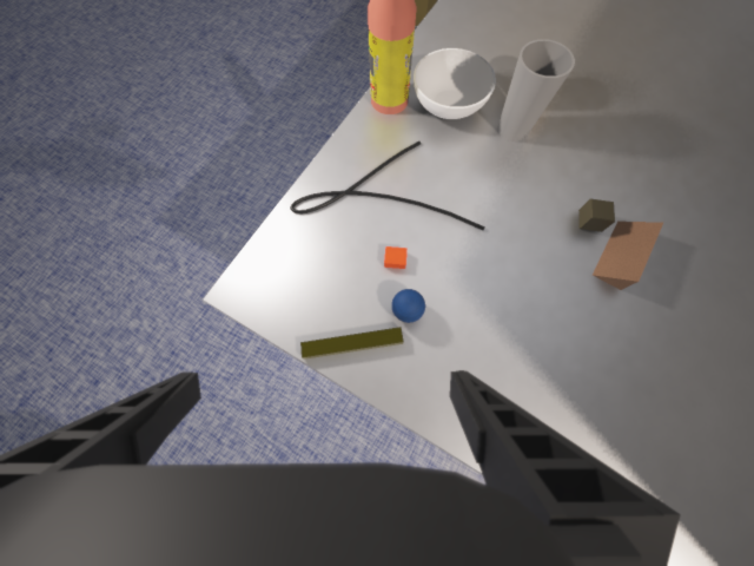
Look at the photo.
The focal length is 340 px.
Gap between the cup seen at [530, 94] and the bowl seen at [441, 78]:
0.9 inches
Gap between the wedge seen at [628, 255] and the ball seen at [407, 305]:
8.9 inches
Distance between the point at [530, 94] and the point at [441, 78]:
6.8 inches
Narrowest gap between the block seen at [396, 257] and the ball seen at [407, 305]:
1.4 inches
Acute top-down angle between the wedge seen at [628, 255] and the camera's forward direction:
35 degrees
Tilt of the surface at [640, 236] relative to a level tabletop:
40 degrees
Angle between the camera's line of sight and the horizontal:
70 degrees
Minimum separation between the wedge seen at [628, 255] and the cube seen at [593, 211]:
0.5 inches
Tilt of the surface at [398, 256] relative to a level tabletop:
0 degrees
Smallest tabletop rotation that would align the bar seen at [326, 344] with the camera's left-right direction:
9 degrees
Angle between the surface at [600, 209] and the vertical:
90 degrees
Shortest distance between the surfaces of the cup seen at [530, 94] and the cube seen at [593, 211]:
5.3 inches
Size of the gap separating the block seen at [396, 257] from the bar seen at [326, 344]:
3.2 inches
